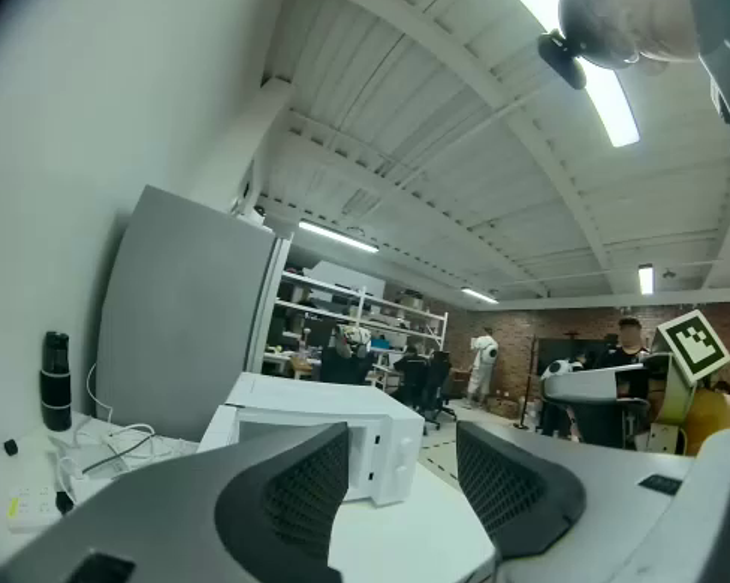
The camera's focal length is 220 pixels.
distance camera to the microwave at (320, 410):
45.6 centimeters
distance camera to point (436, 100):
135.6 centimeters
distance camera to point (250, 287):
75.8 centimeters
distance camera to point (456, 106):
134.0 centimeters
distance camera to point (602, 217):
159.2 centimeters
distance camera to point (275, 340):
286.8 centimeters
